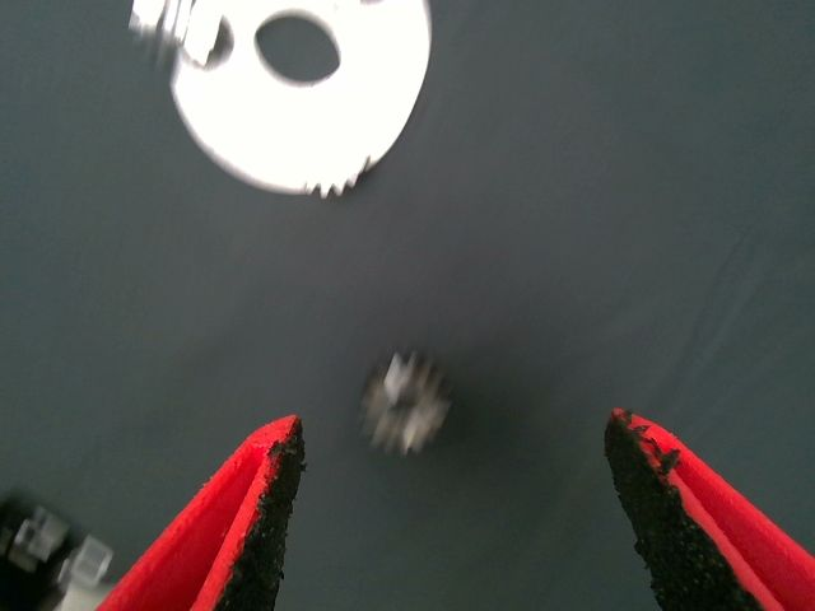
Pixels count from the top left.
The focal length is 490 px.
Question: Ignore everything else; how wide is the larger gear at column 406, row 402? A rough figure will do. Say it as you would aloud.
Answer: Five centimetres.

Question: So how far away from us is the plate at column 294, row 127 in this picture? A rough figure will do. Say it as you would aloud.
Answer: Twenty-seven centimetres.

